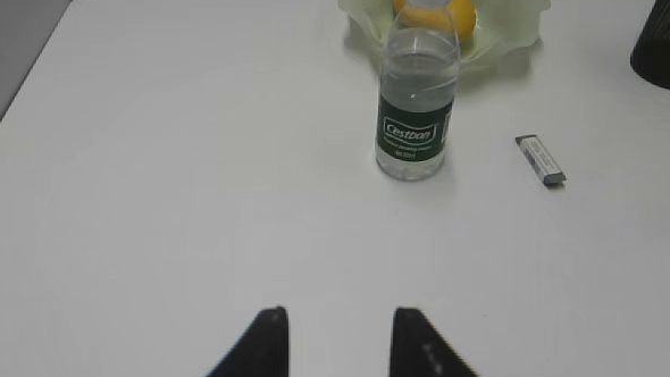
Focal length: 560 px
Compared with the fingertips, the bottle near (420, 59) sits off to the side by 6.2 cm to the right.
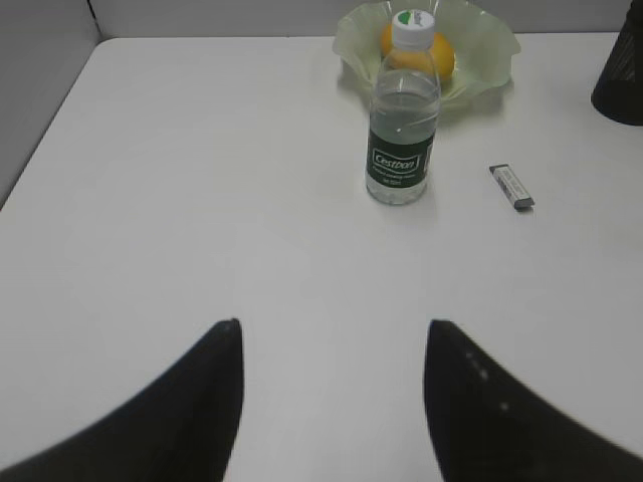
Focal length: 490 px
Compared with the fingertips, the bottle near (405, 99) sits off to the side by 6.2 cm to the right.
